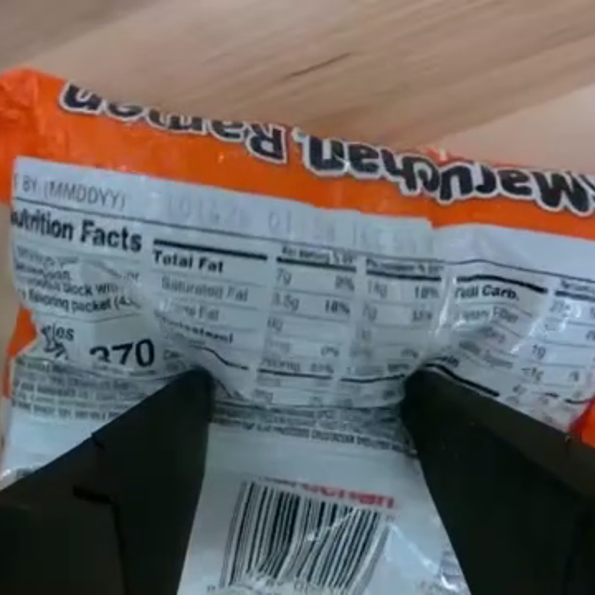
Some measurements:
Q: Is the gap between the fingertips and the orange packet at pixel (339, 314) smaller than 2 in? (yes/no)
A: Yes.
